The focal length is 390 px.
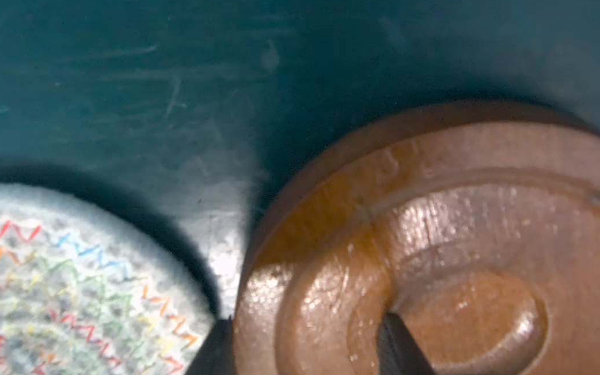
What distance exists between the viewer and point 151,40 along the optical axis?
0.266 feet

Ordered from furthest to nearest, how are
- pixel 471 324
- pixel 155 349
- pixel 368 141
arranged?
pixel 155 349, pixel 471 324, pixel 368 141

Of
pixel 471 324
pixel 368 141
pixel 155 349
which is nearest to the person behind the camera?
pixel 368 141

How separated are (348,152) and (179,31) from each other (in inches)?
1.72

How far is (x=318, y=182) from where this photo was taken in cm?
7.9

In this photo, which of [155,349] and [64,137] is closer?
[64,137]

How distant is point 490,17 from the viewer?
75 millimetres

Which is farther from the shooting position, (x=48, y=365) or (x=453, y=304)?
(x=48, y=365)

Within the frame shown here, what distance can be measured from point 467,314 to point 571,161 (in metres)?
0.042

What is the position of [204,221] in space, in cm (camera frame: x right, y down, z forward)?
(-2.5, 0.7, 10.3)

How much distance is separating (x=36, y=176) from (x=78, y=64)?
0.033 metres

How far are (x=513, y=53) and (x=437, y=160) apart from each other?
0.027 meters

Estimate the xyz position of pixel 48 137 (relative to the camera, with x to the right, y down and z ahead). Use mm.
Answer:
(-62, -12, 95)

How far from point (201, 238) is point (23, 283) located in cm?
5.1

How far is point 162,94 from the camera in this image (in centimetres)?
8.7

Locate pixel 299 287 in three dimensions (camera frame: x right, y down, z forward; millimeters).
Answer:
(0, 20, 91)

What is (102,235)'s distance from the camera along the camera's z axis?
0.100 metres

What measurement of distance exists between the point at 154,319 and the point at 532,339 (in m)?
0.096

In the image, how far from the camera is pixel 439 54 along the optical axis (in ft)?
0.258

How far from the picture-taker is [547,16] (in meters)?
0.074

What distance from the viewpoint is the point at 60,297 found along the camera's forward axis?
0.369 ft

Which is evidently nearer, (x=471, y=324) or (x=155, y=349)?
(x=471, y=324)

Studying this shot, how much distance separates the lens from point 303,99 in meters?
0.086
